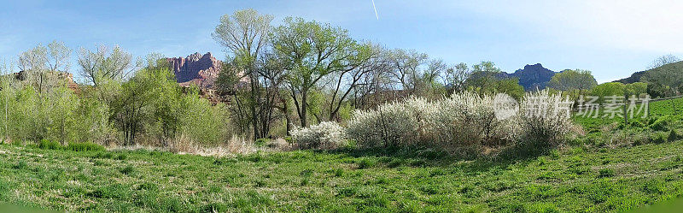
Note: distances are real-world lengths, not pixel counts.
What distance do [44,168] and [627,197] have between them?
39.5 ft

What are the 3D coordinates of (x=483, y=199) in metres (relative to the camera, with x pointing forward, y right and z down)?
(7.26, 2.69, 1.76)

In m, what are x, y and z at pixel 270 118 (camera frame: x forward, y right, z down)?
(36.41, -6.76, 1.13)

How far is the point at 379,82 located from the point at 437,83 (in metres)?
19.4

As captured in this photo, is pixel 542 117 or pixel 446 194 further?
pixel 542 117

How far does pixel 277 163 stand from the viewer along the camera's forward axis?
546 inches

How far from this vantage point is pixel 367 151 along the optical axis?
17266 mm

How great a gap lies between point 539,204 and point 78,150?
1763 cm

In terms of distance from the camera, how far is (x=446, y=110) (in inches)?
622

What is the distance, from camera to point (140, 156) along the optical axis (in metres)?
14.2

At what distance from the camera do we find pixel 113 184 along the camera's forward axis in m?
7.77

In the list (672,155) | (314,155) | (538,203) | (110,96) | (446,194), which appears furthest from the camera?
(110,96)

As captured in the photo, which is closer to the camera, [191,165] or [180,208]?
[180,208]

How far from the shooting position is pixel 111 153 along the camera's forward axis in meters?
14.3

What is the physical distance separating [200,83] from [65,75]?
2941 cm

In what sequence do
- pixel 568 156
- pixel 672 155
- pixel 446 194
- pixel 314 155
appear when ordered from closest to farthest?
1. pixel 446 194
2. pixel 672 155
3. pixel 568 156
4. pixel 314 155

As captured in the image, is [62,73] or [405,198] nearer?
[405,198]

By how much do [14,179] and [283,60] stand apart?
81.1ft

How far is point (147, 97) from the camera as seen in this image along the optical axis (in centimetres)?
2958

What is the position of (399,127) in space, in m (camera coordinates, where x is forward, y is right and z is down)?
(18.19, 2.77, 1.01)

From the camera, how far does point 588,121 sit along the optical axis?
82.0 ft

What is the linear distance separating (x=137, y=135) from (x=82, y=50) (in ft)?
34.3

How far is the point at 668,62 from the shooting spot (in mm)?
49000
